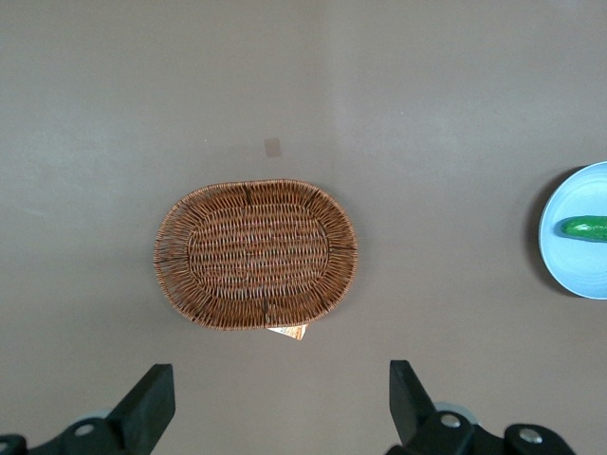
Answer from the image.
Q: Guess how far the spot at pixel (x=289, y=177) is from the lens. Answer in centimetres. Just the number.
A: 57.0
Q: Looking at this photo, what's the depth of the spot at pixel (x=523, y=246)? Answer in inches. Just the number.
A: 23.3
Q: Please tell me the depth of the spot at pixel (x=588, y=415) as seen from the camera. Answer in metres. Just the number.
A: 0.631
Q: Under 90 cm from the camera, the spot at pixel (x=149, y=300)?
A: Yes.
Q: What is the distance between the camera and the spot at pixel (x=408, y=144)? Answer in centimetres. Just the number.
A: 56.5
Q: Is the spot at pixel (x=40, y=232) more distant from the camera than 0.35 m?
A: Yes.
